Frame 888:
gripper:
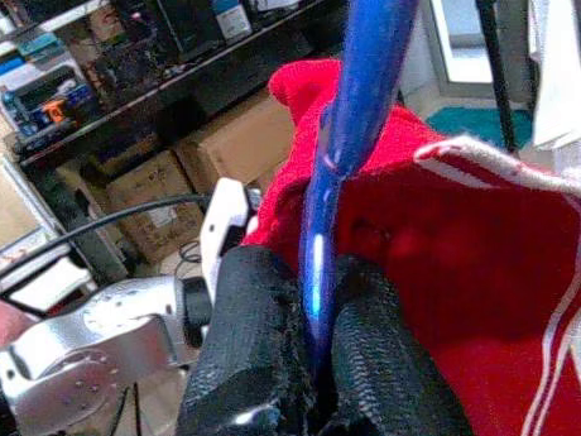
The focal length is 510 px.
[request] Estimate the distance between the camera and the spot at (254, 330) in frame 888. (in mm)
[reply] 66
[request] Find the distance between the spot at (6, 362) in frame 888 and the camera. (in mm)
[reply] 288
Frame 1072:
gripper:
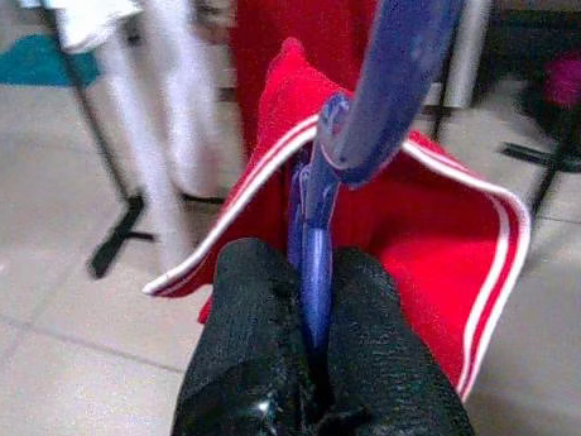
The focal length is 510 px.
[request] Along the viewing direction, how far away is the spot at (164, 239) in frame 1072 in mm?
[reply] 982
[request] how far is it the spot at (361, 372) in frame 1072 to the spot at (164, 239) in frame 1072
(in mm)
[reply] 956
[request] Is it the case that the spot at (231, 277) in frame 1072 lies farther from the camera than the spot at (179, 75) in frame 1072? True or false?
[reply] false
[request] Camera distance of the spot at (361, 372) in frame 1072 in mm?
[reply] 61
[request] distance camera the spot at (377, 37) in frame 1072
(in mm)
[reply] 64
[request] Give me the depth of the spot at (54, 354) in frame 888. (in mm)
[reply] 286
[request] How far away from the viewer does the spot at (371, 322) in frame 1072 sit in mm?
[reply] 67
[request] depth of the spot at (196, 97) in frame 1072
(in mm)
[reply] 842
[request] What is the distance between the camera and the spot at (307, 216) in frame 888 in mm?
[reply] 78
